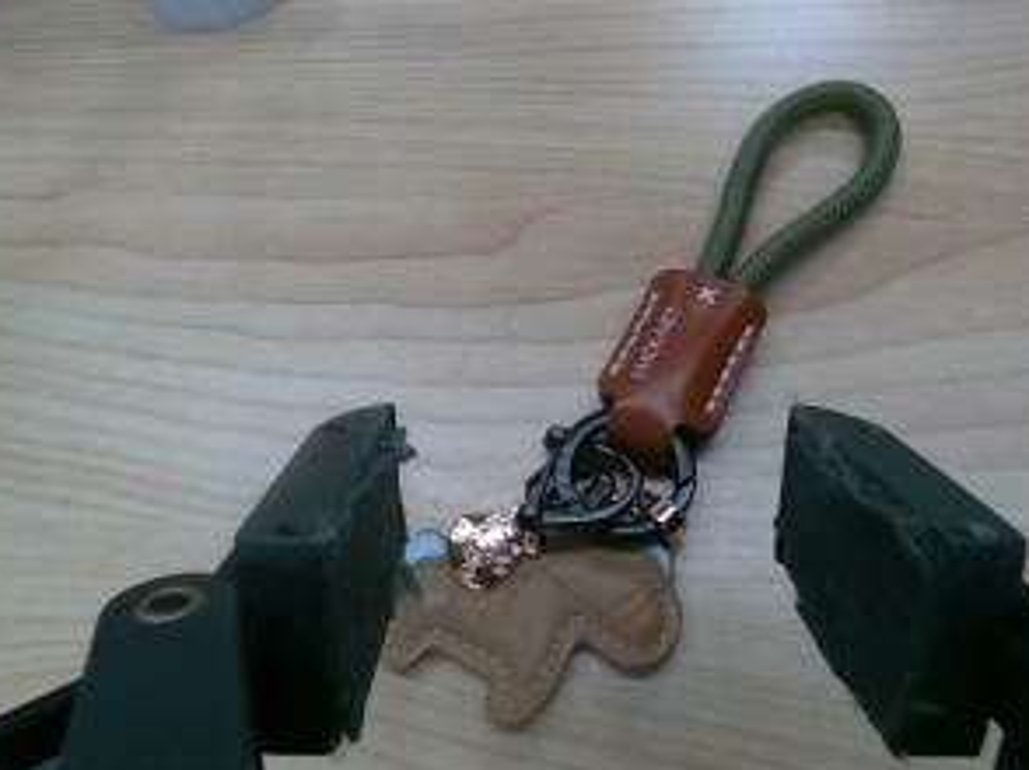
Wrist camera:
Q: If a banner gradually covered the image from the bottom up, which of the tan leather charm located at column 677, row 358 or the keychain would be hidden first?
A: The keychain.
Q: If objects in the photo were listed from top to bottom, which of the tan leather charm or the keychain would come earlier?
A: The tan leather charm.
